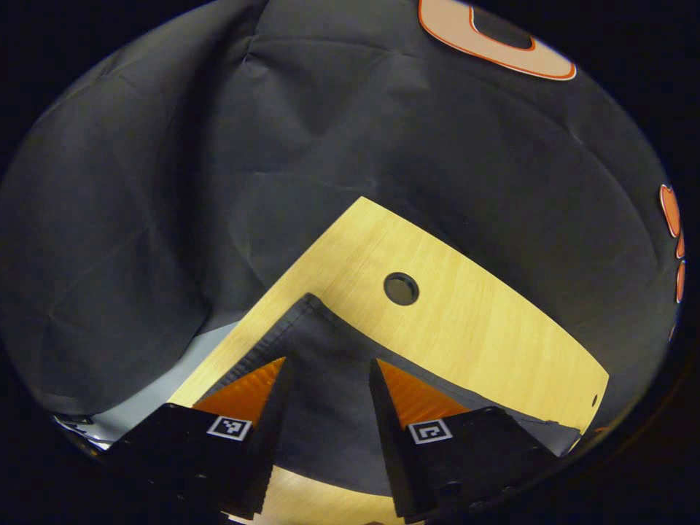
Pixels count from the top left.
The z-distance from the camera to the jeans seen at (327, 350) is 10 inches.
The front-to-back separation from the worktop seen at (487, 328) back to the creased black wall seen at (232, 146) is 3 inches.
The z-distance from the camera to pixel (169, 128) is 10 inches.
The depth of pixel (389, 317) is 12 inches.
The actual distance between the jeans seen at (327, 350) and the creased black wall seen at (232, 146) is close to 19 inches.
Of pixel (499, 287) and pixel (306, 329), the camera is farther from pixel (499, 287).
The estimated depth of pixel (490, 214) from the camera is 13 inches.
